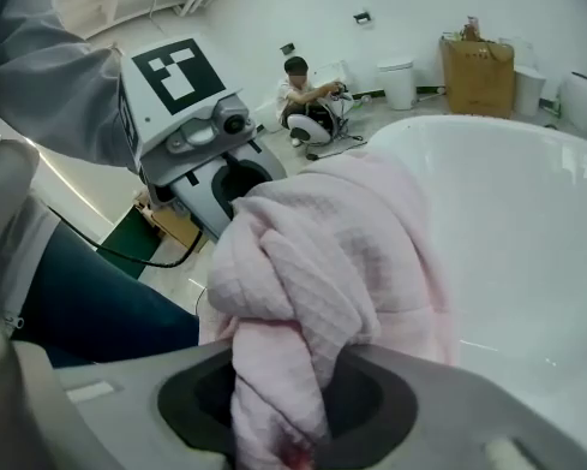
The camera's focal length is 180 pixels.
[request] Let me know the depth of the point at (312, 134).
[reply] 1.52 m.
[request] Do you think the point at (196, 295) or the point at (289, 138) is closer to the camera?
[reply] The point at (196, 295).
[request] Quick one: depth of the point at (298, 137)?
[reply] 1.57 m.
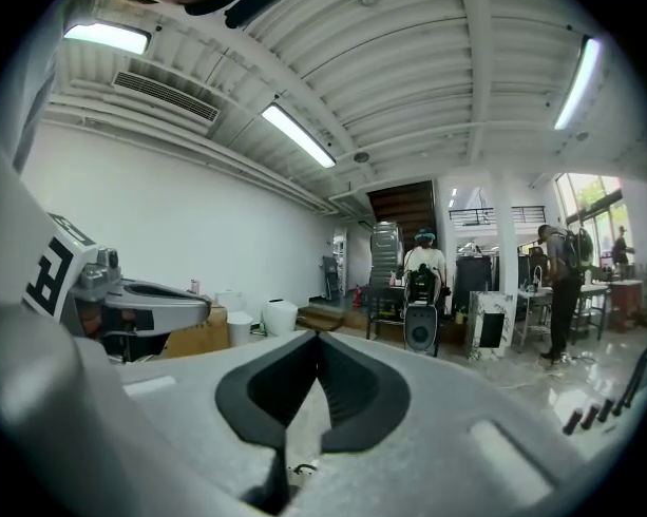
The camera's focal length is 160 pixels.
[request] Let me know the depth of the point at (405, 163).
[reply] 2.32 m.
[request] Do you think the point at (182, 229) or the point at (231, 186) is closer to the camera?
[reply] The point at (182, 229).
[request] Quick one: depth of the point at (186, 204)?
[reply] 1.61 m.
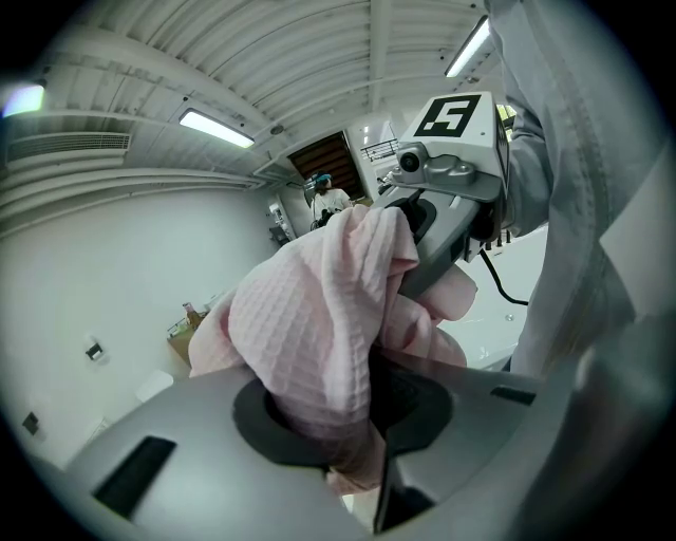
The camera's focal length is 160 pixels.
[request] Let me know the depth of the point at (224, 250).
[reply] 2.47 m.
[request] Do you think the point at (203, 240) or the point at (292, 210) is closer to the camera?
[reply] The point at (203, 240).
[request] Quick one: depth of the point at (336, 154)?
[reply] 3.28 m.
